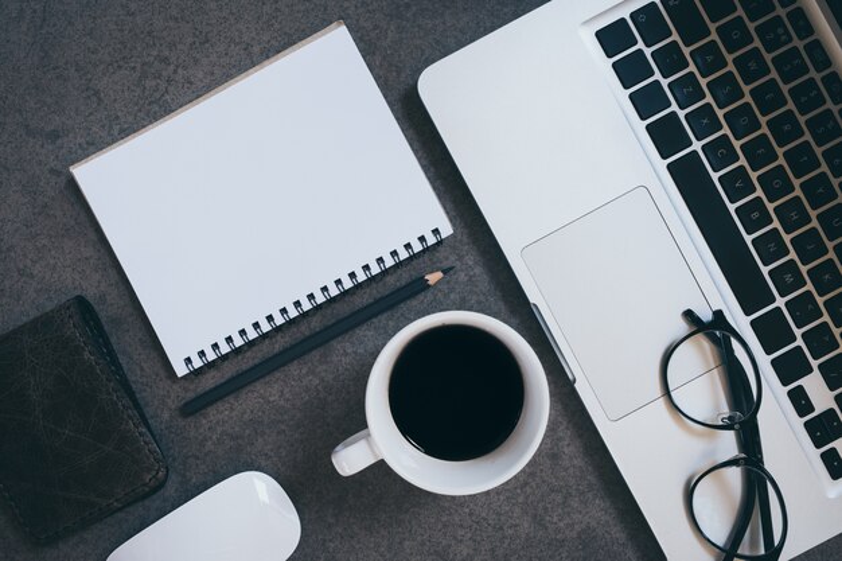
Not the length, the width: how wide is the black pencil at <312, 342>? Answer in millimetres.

8 mm

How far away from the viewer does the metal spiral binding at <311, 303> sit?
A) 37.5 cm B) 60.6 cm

B) 60.6 cm

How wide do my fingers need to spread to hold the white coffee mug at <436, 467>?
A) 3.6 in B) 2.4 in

A) 3.6 in

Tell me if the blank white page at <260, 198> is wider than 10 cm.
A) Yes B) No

A) Yes

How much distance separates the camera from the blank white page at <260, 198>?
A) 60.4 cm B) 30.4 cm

A) 60.4 cm

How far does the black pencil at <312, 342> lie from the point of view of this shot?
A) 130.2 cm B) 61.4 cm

B) 61.4 cm

